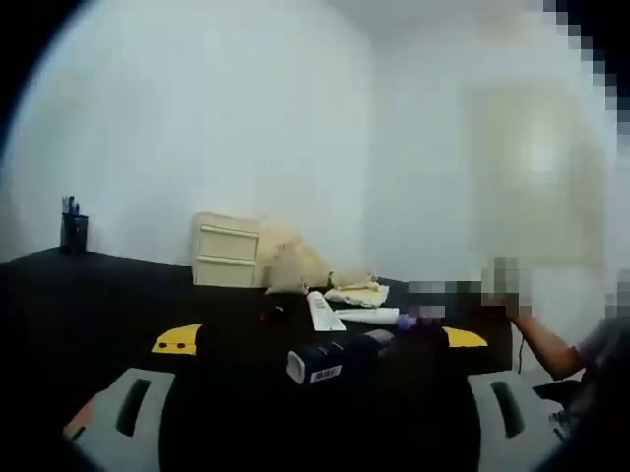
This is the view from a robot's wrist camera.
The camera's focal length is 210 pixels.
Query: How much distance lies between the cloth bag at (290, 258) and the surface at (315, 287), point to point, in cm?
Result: 13 centimeters
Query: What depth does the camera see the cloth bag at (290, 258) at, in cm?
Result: 44 centimeters
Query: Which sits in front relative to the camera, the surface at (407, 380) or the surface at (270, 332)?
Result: the surface at (407, 380)
